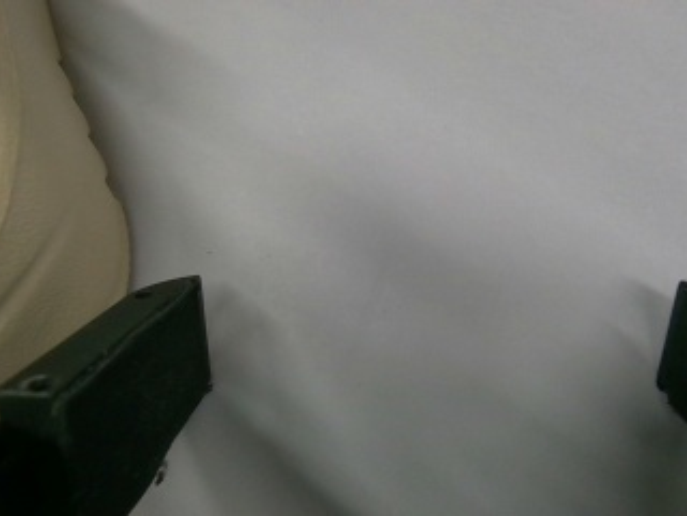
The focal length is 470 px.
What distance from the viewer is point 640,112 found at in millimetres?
128

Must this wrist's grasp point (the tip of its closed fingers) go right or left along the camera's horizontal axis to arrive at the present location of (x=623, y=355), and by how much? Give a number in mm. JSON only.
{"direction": "right", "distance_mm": 50}

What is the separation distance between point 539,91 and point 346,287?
82 millimetres

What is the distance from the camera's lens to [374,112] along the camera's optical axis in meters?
0.136

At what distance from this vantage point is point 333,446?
11.2cm

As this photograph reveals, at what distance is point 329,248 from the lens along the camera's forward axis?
0.123 metres

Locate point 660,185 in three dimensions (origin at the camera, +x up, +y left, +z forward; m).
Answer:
(0.020, -0.087, 0.120)

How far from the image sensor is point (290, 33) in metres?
0.151

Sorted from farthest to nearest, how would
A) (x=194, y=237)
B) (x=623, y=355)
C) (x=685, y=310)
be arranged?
(x=194, y=237) > (x=623, y=355) > (x=685, y=310)

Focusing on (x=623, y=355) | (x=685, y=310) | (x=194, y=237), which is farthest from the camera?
(x=194, y=237)

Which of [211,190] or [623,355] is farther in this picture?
[211,190]

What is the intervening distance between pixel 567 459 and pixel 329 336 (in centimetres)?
6.4

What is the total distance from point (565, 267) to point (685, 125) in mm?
58

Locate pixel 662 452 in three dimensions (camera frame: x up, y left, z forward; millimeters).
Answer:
(-37, -61, 84)

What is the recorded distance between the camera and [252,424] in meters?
0.115

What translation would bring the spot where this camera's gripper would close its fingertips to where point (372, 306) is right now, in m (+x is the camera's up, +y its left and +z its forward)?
(-0.006, 0.011, 0.008)

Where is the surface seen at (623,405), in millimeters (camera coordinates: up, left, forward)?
(-34, -65, 102)

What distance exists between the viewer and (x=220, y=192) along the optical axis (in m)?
0.130

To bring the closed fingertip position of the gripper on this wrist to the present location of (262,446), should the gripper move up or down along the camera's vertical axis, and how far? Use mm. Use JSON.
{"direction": "down", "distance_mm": 39}

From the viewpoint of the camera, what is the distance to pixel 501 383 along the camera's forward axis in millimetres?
111

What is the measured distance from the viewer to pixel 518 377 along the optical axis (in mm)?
111

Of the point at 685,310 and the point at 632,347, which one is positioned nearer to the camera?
the point at 685,310

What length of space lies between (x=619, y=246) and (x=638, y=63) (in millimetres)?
62

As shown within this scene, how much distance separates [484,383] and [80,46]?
16.0 cm

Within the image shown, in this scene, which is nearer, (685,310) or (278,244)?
(685,310)

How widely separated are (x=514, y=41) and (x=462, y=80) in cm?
2.3

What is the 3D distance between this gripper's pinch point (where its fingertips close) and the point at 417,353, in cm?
1.8
